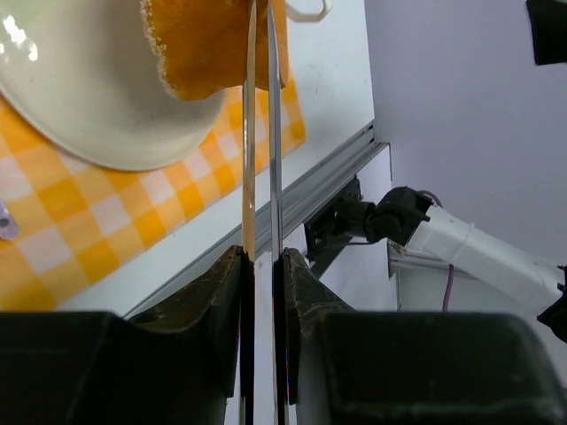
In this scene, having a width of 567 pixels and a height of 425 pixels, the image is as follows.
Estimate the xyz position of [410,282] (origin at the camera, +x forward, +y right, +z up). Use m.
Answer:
(0.954, 0.368, -0.184)

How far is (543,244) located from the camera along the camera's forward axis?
716 millimetres

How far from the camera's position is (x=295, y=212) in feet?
1.69

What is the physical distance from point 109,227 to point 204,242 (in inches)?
4.46

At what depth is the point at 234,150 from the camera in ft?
1.25

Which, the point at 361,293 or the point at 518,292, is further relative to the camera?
the point at 361,293

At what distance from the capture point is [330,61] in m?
0.56

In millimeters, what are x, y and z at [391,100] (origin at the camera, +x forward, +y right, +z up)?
(748, 247, 250)

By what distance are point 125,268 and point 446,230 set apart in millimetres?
422

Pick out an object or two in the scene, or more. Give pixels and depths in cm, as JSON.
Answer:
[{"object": "bread", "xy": [199, 44], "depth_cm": 21.0}]

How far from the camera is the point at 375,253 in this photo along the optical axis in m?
0.82

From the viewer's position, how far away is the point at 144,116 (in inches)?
11.33

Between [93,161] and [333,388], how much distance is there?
0.27m

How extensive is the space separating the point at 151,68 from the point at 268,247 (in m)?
0.24

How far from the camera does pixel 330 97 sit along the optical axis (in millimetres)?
564

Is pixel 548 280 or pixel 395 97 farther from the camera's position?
pixel 395 97

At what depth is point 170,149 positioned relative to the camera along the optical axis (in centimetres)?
31.0

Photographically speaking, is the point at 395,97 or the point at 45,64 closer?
the point at 45,64
